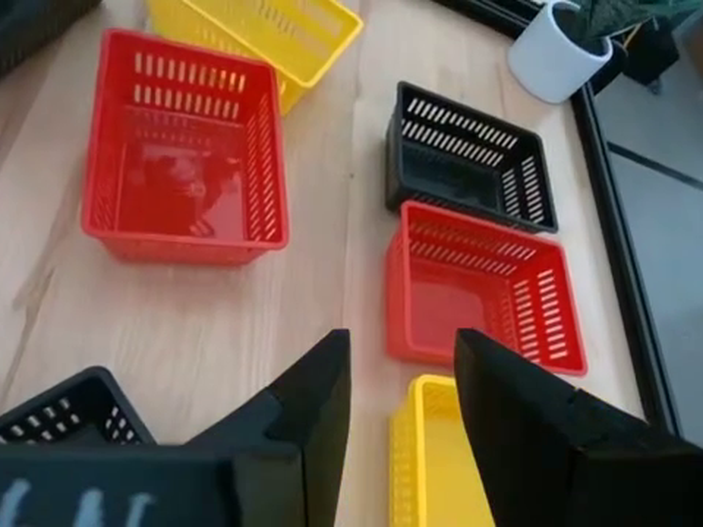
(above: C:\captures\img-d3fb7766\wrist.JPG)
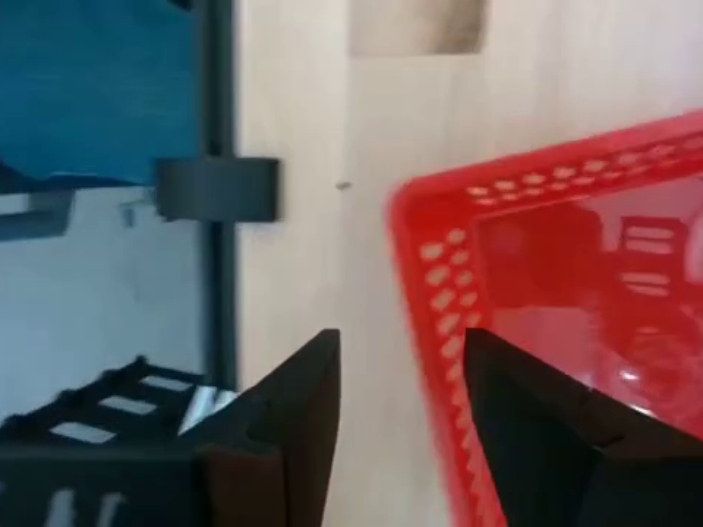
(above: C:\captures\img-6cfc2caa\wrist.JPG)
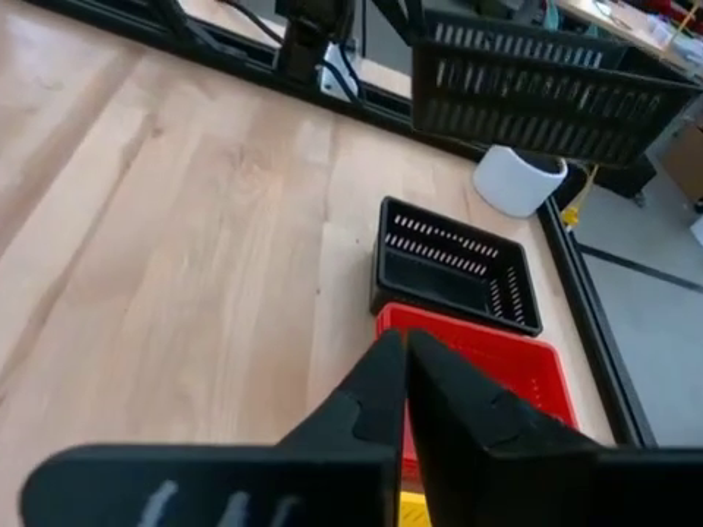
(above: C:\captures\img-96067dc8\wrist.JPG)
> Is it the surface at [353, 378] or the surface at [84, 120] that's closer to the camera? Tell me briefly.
Looks like the surface at [353, 378].
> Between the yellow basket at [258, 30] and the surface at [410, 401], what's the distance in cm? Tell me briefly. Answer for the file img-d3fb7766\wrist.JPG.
Straight line: 36.0 cm.
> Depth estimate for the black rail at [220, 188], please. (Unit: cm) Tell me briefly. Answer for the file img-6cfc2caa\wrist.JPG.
Its depth is about 18.9 cm.
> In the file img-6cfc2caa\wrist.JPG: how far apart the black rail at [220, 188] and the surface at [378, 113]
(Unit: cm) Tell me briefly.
Around 6.9 cm, point to point.
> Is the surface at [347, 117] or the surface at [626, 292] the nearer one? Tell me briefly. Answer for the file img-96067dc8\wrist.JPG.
The surface at [347, 117] is closer.
